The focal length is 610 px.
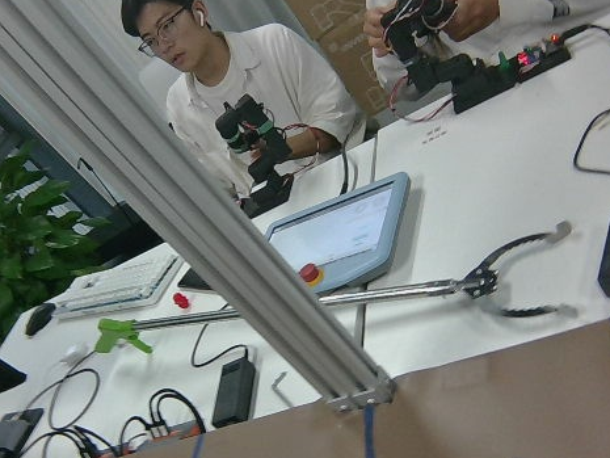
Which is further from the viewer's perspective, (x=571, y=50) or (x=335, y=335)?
(x=571, y=50)

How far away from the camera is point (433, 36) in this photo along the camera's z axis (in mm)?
1181

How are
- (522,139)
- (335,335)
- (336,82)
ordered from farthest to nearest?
(336,82) → (522,139) → (335,335)

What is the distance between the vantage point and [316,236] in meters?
1.008

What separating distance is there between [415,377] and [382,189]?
17.22 inches

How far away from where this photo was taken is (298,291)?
53.0 centimetres

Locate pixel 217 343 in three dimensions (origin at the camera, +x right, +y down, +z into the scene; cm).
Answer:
(-14.7, 19.1, 100.8)

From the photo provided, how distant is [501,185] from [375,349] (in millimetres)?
301

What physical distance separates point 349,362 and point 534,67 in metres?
0.690

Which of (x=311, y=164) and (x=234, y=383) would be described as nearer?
(x=234, y=383)

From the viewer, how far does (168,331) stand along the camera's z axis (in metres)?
1.139

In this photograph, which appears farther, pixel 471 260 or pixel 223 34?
pixel 223 34

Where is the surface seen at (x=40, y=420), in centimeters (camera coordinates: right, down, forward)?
(-53.1, 38.4, 118.3)

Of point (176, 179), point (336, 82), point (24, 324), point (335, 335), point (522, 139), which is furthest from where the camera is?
point (24, 324)

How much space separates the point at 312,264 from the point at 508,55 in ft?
1.746

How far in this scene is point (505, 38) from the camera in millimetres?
1262

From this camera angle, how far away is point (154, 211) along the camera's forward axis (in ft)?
1.589

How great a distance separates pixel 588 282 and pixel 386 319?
25.1 centimetres

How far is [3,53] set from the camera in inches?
16.10

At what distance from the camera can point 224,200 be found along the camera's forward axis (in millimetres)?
489

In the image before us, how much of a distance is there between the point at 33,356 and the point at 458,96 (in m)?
1.133

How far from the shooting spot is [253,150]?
126.1 cm

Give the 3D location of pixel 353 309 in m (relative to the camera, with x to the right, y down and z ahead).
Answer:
(0.069, 0.114, 0.868)
